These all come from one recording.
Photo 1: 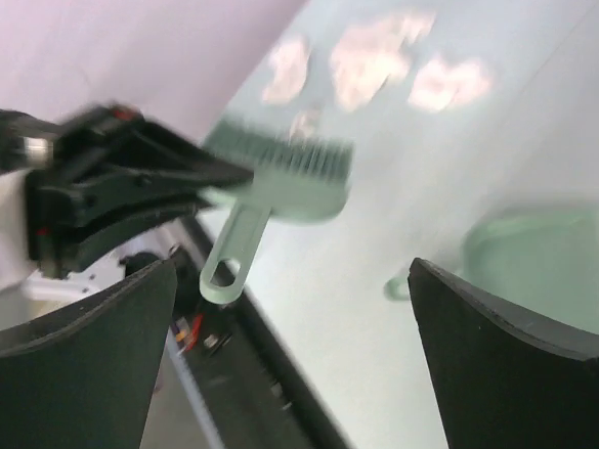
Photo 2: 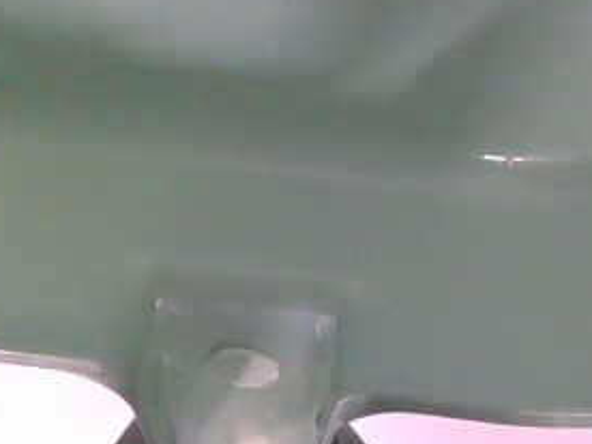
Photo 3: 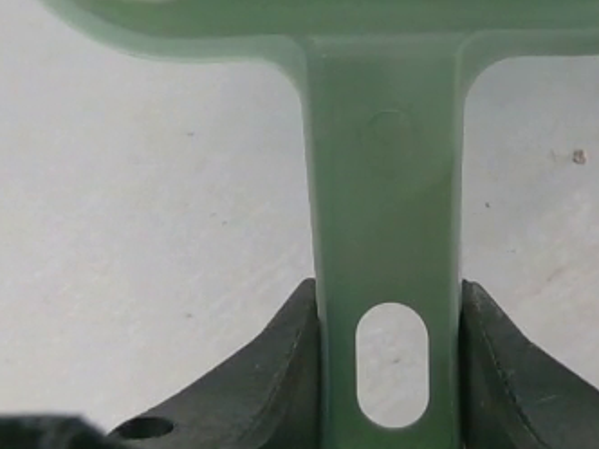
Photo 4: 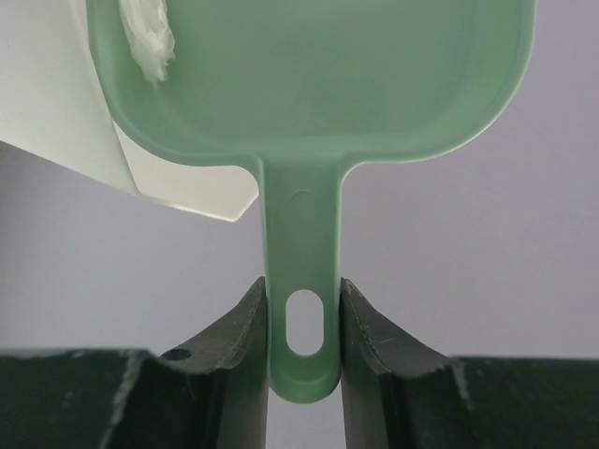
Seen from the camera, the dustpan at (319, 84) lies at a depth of 129 mm.
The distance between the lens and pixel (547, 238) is 325 mm.
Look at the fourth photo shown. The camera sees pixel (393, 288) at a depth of 337 mm.
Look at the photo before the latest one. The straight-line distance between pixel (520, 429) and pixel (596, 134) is 145 mm.
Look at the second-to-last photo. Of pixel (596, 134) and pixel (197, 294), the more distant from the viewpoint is pixel (197, 294).
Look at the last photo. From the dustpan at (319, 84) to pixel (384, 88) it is 23 mm.
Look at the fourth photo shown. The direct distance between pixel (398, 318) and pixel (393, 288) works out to 27 mm.
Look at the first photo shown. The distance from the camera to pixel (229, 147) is 286 mm.
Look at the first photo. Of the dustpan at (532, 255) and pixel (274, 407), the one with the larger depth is pixel (274, 407).
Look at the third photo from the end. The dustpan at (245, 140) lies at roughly 114 mm from the camera.
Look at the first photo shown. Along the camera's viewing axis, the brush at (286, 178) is 274 mm out.
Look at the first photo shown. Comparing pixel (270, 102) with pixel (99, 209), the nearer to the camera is pixel (99, 209).
